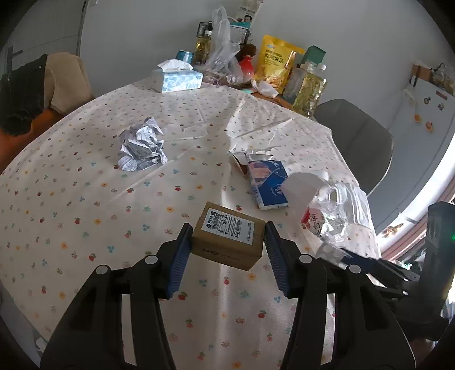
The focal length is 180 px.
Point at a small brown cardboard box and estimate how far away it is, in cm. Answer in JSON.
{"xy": [229, 244], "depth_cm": 10.3}
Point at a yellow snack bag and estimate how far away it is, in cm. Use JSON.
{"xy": [277, 55], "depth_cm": 62.7}
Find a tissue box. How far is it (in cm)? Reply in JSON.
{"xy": [179, 80], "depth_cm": 41.5}
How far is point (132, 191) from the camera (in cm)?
17.5
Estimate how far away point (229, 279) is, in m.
0.137
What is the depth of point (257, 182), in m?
0.215
